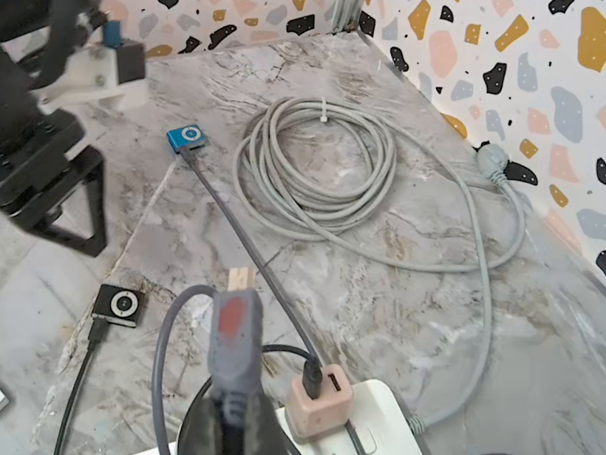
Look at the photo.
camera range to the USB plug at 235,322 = 10.1 centimeters
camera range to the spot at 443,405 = 47.2 centimeters
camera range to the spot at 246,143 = 58.4 centimeters
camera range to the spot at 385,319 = 50.6 centimeters
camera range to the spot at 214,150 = 58.4 centimeters
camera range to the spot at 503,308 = 54.8 centimeters
